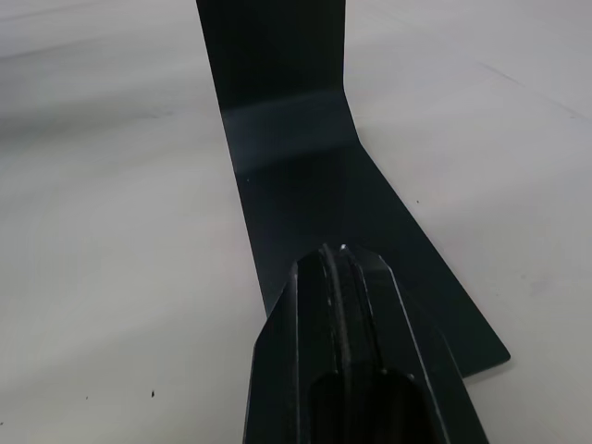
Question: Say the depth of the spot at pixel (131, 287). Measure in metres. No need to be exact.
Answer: 0.11 m

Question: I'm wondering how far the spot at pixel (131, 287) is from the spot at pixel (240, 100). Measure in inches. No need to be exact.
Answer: 3 in

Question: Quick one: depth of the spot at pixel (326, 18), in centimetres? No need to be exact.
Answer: 12 cm

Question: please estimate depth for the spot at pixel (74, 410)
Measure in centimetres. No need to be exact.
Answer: 9 cm

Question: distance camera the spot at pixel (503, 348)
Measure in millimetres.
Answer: 92 mm

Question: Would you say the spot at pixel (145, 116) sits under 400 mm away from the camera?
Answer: Yes

